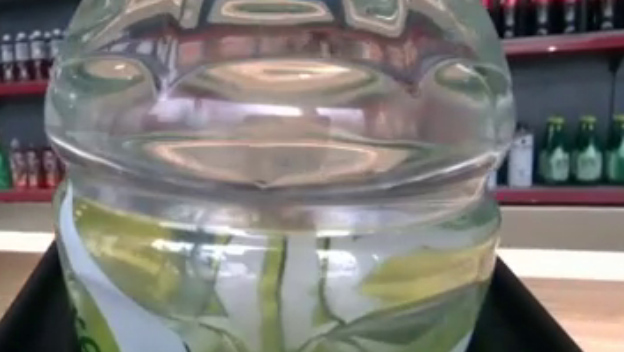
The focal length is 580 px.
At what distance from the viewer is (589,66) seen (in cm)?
171.7

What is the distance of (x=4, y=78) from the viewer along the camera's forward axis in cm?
169.9

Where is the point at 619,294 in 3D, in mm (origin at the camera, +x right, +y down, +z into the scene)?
(228, 90, 466)

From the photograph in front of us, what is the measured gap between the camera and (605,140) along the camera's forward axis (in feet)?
5.656

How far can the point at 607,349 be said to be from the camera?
475 millimetres

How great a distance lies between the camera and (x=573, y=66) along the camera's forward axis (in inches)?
67.78

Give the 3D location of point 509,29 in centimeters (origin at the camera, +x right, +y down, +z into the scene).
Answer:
(51.0, -38.2, 164.5)

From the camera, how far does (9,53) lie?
1.682 m

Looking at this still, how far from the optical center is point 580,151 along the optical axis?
162.9 cm

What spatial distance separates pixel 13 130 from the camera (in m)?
1.838
